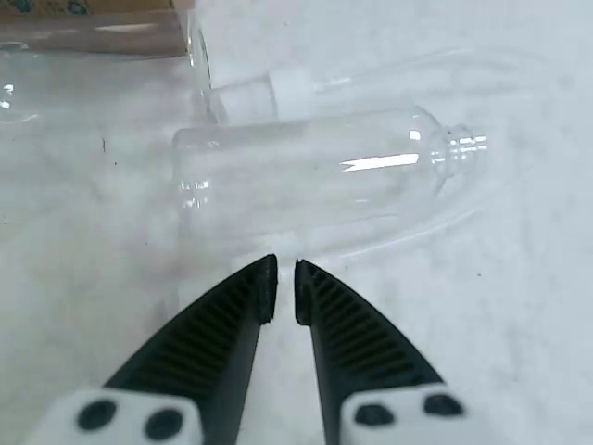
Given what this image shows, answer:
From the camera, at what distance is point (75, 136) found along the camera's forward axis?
0.19 meters

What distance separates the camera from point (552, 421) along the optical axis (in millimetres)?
153

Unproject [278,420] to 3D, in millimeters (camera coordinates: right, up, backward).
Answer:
(-9, -70, -150)

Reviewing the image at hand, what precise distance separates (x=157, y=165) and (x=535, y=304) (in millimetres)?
167

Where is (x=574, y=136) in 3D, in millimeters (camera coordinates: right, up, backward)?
(128, 41, -198)

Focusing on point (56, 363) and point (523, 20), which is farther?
point (523, 20)

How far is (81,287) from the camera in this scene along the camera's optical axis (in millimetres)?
162

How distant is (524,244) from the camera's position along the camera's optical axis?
6.96 inches

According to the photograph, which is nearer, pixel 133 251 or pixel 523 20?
pixel 133 251

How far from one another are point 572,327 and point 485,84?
0.387ft

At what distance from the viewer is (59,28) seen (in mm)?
172

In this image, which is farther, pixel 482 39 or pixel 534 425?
pixel 482 39

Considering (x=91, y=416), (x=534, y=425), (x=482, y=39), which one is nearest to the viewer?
(x=91, y=416)

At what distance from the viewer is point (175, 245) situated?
0.17 metres

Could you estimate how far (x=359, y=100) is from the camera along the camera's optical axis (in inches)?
7.83

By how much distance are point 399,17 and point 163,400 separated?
216 mm

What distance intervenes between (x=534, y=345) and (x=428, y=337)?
0.135 feet

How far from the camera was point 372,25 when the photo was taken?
217mm

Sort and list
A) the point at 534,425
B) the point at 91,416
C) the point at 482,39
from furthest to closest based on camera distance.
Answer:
the point at 482,39, the point at 534,425, the point at 91,416

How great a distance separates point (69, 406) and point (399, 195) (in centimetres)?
14.5

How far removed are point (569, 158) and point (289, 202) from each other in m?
0.13

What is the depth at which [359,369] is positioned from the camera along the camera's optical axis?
9.0 cm

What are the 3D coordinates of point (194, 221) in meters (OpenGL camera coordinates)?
(-0.046, 0.001, -0.174)
